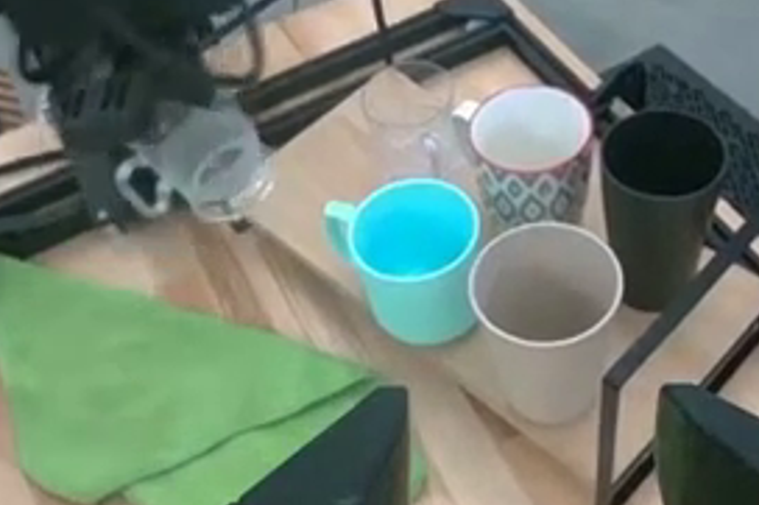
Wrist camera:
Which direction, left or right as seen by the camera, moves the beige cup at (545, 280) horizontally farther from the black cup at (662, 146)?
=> left
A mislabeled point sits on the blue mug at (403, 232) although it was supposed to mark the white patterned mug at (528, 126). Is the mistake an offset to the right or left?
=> left
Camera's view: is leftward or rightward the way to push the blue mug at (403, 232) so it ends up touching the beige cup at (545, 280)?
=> rightward
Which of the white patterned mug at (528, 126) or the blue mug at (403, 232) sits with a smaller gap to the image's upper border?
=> the white patterned mug
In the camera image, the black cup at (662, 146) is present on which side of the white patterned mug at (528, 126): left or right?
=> right
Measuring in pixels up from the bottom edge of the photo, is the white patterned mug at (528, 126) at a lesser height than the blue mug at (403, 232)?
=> no
